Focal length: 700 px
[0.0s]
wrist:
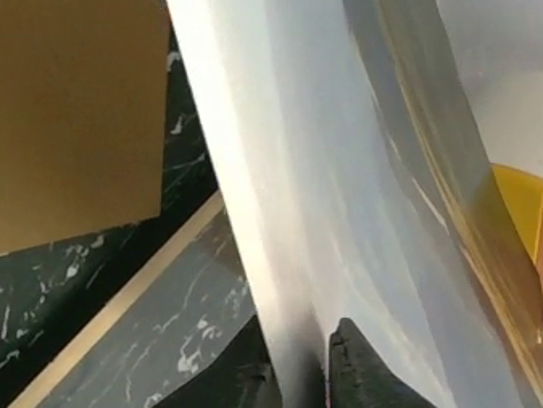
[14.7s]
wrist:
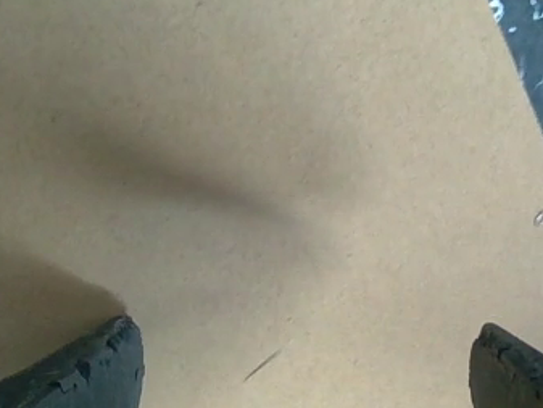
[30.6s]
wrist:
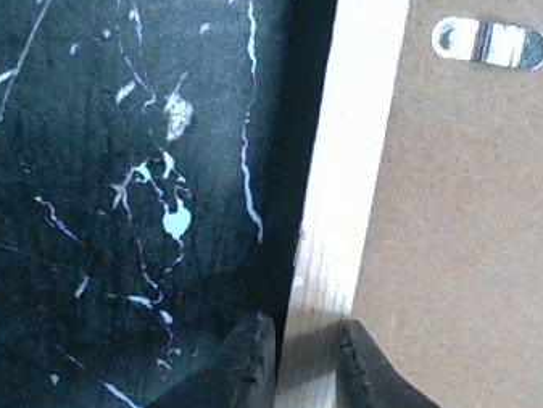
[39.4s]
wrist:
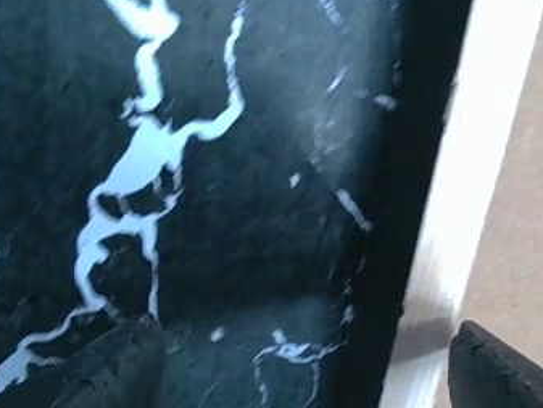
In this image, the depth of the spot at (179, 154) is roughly one hundred thirty-seven millimetres.
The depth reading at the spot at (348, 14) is one hundred thirty-five millimetres.
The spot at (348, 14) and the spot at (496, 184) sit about forty-nine millimetres from each other.
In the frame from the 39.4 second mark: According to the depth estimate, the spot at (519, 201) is one hundred fifty-three millimetres from the camera.
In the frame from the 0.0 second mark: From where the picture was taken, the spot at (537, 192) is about four hundred eighty-seven millimetres away.
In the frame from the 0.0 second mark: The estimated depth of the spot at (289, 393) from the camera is one hundred eighteen millimetres.
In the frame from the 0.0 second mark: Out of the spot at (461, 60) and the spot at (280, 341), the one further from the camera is the spot at (461, 60).
